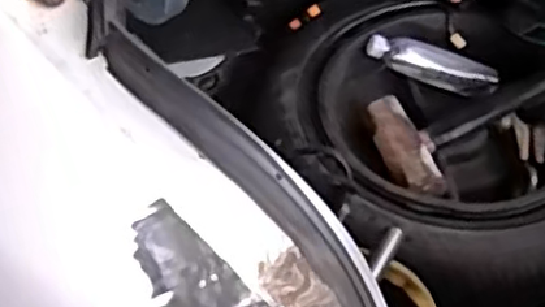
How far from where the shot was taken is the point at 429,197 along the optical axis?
106.3 centimetres

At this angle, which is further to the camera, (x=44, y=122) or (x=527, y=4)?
(x=527, y=4)

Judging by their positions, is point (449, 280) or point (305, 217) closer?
point (305, 217)

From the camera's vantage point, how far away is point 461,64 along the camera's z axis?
1.284 metres

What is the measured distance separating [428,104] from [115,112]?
0.850m

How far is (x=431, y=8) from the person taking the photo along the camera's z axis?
4.172ft

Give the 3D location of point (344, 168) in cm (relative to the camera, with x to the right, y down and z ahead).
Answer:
(8.9, 1.8, 104.3)

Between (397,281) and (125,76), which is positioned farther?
(397,281)

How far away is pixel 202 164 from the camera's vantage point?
18.65 inches

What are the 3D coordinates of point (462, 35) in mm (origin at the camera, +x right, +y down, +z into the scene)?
(295, -184, 1283)

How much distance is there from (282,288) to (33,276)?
14.0 centimetres

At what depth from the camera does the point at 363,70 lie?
1.276 m

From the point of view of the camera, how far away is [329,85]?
4.057 ft

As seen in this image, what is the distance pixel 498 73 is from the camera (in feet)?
4.200

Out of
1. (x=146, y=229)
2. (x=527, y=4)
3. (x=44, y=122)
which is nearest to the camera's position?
(x=146, y=229)

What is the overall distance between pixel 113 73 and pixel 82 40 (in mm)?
38

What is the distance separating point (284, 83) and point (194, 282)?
802 millimetres

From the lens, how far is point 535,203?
1.051 m

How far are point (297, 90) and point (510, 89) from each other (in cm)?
30.0

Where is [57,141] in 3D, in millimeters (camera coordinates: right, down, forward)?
(-122, -7, 461)

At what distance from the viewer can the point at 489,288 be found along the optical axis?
0.966m

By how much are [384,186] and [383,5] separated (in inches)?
13.70

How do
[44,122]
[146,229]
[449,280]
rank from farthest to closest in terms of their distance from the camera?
[449,280] → [44,122] → [146,229]
